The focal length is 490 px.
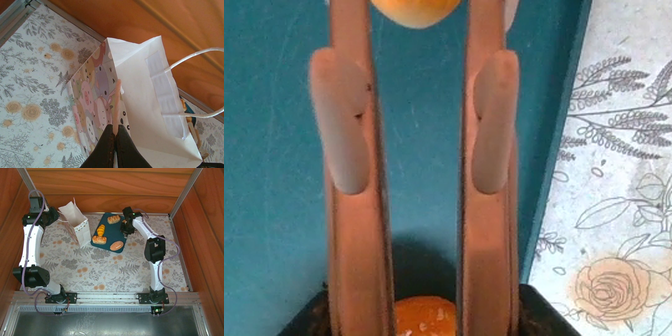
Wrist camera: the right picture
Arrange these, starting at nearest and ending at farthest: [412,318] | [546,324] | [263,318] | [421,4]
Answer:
[546,324] → [421,4] → [412,318] → [263,318]

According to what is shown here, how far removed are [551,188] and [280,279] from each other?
11.4cm

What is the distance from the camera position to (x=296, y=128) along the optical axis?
0.18m

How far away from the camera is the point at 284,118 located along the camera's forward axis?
0.581ft

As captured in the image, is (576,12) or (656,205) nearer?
(576,12)

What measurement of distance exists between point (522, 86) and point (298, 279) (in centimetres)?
11.6

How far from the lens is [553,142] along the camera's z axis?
163mm

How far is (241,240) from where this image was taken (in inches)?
7.59

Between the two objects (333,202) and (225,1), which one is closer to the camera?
(333,202)

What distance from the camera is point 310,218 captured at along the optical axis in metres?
0.19

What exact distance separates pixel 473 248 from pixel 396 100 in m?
0.10

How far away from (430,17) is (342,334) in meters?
0.10

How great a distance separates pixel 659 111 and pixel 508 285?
113 millimetres

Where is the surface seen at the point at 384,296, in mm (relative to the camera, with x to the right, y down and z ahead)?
(-10, 21, 80)

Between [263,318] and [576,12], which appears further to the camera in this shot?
[263,318]

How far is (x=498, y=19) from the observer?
0.09 meters

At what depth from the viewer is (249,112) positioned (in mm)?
178

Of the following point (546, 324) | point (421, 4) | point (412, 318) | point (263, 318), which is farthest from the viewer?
point (263, 318)

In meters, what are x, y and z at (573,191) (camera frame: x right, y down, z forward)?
(0.045, 0.008, 0.178)

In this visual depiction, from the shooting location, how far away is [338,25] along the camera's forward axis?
8.8 cm

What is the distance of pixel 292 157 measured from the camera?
0.18 meters

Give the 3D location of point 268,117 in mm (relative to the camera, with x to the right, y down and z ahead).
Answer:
(-68, -19, 178)

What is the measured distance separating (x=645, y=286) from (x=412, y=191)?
0.09 meters
